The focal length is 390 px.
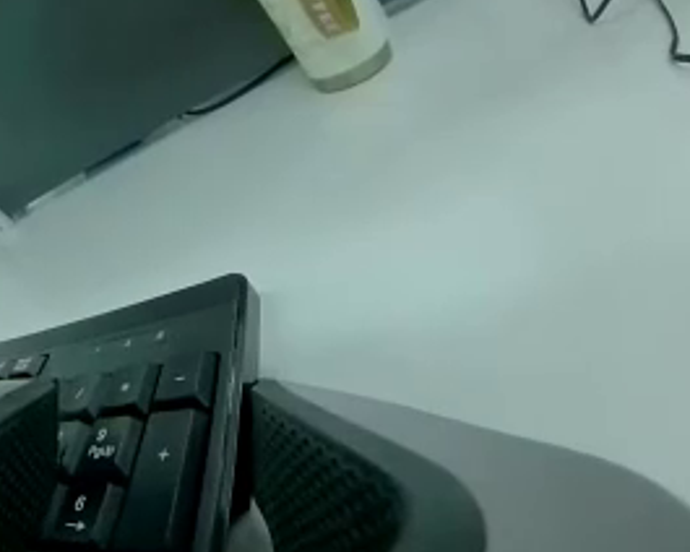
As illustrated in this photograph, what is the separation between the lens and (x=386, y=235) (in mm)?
177

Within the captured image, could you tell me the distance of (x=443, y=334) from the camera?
0.140m

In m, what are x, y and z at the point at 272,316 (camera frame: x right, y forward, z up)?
(-0.030, 0.170, -0.017)

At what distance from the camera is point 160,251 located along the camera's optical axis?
0.775 feet

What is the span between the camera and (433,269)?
0.518ft

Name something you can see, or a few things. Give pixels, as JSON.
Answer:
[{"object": "keyboard", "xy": [115, 498]}]

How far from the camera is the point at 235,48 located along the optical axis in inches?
13.61

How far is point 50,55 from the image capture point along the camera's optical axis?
11.62 inches

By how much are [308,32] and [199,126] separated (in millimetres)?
187

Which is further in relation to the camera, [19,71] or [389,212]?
[19,71]

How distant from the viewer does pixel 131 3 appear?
0.283 meters

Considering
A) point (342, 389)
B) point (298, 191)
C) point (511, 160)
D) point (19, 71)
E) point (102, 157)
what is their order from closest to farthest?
1. point (342, 389)
2. point (511, 160)
3. point (298, 191)
4. point (19, 71)
5. point (102, 157)

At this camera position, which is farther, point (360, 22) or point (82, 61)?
point (82, 61)

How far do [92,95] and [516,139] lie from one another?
0.409m

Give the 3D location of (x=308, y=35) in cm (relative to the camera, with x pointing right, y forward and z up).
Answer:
(-1.4, 25.1, 16.6)

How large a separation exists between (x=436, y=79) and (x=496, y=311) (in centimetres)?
16.9

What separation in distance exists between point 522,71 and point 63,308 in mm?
326

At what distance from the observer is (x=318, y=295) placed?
0.169 m
